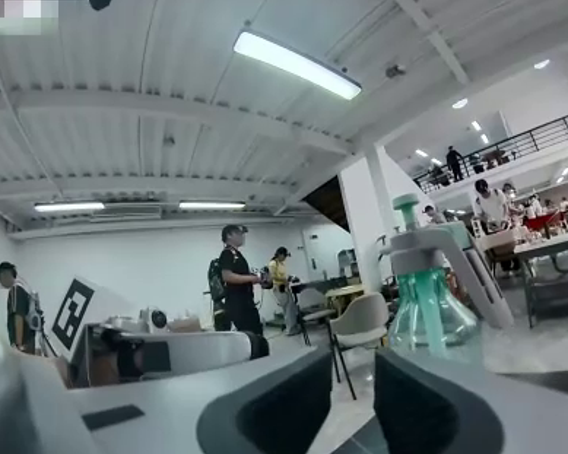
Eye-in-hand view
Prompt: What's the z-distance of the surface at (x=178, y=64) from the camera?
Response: That's 1.750 m.

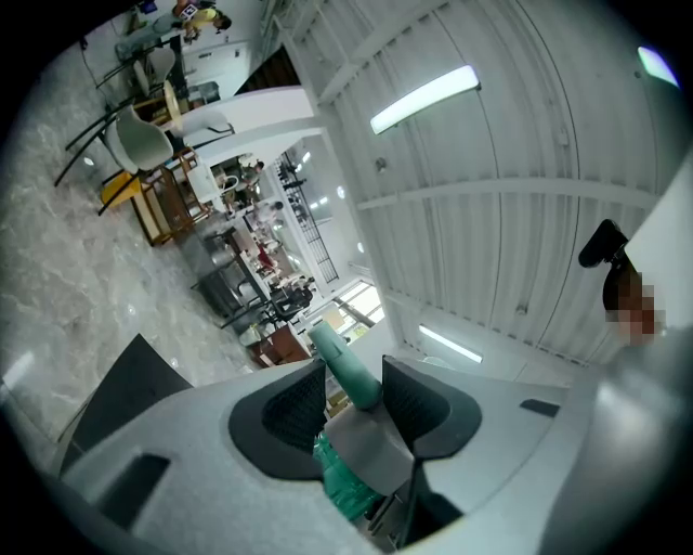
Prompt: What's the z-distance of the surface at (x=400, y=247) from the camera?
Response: That's 2.737 m.

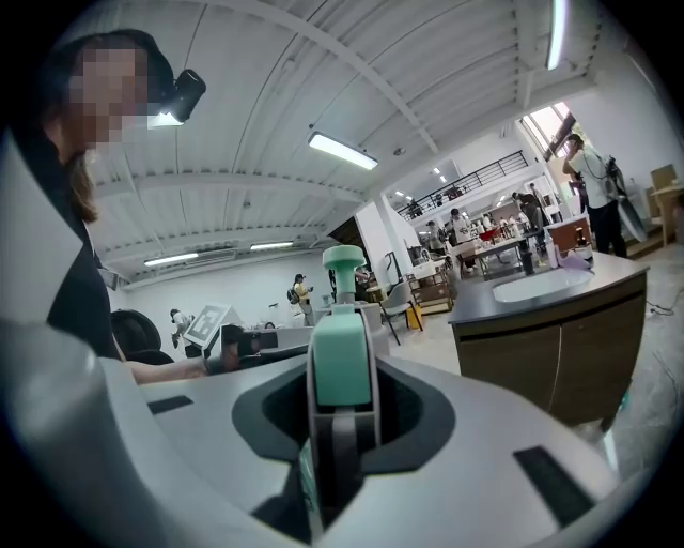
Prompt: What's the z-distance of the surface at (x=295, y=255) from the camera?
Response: That's 5.403 m.

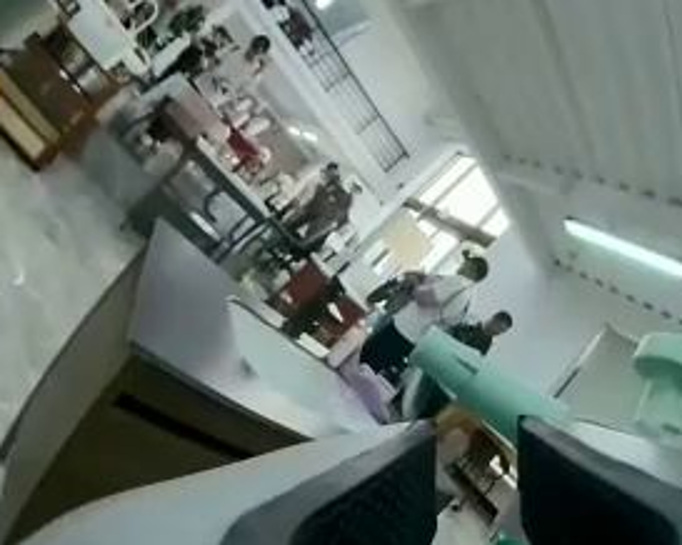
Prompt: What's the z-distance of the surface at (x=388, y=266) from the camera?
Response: That's 5.473 m.

